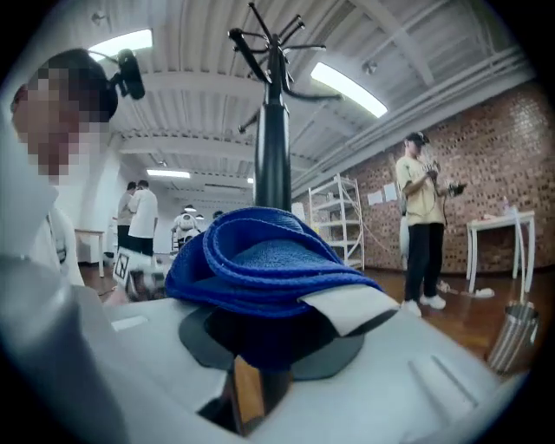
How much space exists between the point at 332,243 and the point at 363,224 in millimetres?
751

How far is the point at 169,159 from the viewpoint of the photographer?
2925mm

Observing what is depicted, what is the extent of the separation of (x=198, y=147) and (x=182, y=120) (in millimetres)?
656

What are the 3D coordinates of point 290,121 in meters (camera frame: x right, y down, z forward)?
(0.275, -1.853, 2.149)

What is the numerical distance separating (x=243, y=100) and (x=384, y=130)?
2.400m

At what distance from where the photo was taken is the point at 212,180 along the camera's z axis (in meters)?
4.250

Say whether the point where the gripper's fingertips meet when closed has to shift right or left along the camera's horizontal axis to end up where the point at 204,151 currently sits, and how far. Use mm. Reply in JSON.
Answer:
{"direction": "left", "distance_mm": 1531}

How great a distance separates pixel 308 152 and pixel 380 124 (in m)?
1.814

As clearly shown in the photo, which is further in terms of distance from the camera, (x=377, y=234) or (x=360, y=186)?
(x=360, y=186)

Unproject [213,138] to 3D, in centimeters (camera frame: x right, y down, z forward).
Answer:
(-136.0, -178.0, 245.7)

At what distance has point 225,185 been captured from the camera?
4451 millimetres

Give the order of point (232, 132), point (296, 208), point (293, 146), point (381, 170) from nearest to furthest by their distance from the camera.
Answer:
point (296, 208) → point (381, 170) → point (232, 132) → point (293, 146)

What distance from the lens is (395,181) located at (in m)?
1.724

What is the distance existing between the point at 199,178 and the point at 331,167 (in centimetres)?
422.3

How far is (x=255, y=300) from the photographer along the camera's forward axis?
0.068 m

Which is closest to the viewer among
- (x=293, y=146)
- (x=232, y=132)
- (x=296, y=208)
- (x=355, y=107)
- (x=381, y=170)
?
(x=296, y=208)

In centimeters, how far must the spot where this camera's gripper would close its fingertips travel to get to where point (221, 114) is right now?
277.8

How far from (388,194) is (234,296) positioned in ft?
8.893

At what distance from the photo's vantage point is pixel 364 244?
7.440 ft

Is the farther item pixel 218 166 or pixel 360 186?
pixel 218 166

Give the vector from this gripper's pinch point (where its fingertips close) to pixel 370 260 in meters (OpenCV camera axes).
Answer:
(1.801, 0.730, 1.988)

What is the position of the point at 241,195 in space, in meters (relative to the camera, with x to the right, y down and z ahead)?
(-1.362, -0.943, 5.085)

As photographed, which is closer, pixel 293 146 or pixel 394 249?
pixel 394 249

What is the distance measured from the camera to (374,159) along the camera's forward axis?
81.81 inches

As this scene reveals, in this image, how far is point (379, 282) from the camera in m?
1.474

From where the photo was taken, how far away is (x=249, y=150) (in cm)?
281.2

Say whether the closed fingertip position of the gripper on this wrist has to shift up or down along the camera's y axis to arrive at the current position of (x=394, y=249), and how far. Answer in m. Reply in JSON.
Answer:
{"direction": "down", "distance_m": 0.449}
